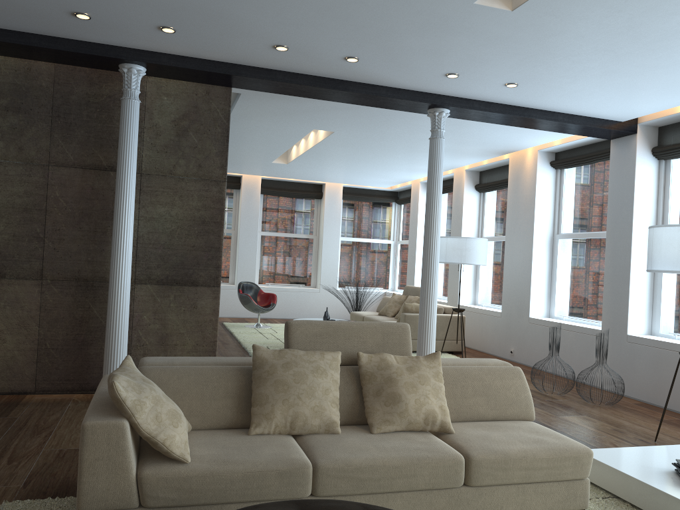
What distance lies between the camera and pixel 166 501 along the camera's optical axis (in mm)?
2507

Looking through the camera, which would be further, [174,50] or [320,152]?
[320,152]

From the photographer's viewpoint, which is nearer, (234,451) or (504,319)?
(234,451)

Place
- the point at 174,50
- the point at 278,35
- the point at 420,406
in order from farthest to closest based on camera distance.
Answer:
the point at 174,50 > the point at 278,35 > the point at 420,406

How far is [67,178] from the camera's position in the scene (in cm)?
520

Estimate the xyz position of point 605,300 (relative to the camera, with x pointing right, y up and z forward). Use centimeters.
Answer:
(307, -53, 681)

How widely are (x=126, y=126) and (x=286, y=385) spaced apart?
3.07 meters

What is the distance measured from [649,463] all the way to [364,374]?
6.03 feet

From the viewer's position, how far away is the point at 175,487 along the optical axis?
2518 mm

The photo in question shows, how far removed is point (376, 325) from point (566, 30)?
8.07ft

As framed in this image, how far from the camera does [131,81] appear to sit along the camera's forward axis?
5.08 metres

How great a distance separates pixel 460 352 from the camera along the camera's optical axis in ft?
29.2

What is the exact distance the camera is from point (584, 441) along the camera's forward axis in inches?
182

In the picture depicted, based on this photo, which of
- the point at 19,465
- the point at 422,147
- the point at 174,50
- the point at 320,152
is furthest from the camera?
the point at 320,152

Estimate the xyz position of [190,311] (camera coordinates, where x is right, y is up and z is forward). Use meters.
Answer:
(-1.40, -0.53, 5.52)

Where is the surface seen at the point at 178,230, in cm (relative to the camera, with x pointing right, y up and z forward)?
(-150, 23, 548)

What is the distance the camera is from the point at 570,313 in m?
7.88

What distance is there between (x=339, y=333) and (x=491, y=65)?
277 centimetres

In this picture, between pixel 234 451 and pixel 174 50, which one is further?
pixel 174 50

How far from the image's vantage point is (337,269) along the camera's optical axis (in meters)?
13.0

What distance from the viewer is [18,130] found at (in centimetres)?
509

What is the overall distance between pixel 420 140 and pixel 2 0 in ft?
16.9

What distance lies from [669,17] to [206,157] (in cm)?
385
